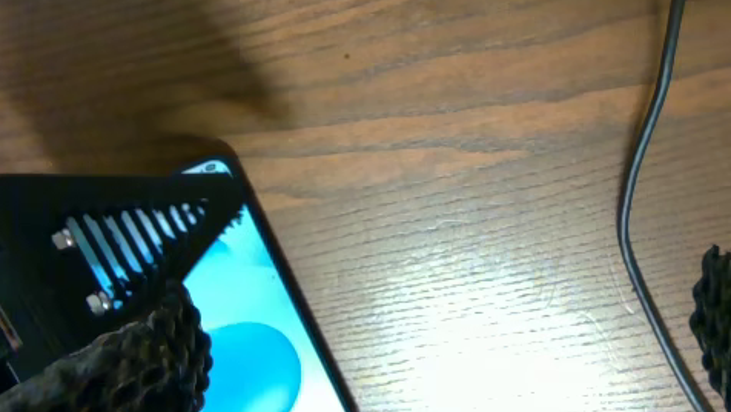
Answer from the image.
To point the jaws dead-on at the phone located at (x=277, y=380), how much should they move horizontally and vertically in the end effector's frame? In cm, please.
Go 7.7 cm left and 13.7 cm down.
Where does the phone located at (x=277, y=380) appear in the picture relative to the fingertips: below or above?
In the picture, the phone located at (x=277, y=380) is below the fingertips.
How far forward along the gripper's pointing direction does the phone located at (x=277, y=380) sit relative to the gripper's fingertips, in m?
The phone located at (x=277, y=380) is 0.101 m ahead.
